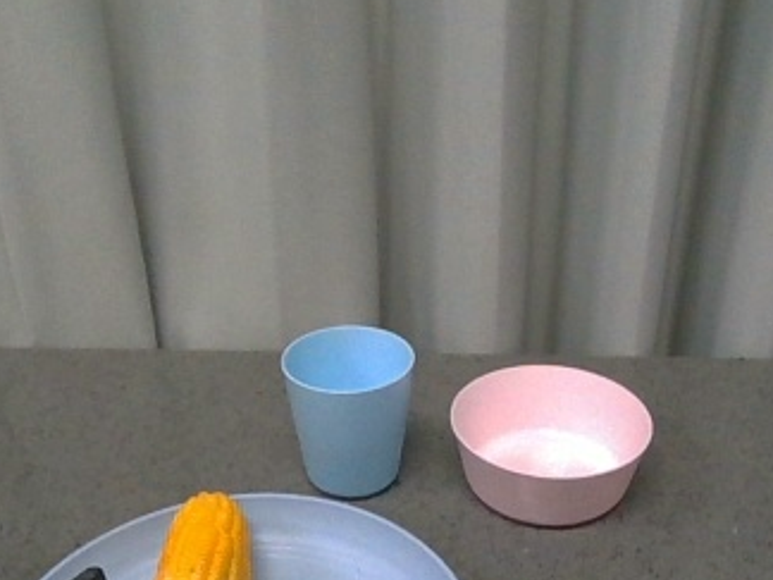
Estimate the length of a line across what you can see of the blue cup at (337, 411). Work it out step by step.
Actual size ≈ 6.6 cm
Opposite edges: (292, 411), (406, 411)
Size in the image = 406 − 292 = 114 px
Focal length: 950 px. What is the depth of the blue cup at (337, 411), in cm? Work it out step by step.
Depth = focal length × actual size ÷ size in the image = 950 × 6.6 ÷ 114 = 55.0 cm
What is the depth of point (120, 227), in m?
0.684
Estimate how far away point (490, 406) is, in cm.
60.8
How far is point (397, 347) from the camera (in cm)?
57.4
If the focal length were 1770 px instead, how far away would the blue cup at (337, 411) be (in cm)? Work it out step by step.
Depth = focal length × actual size ÷ size in the image = 1770 × 6.6 ÷ 114 = 102.5 cm
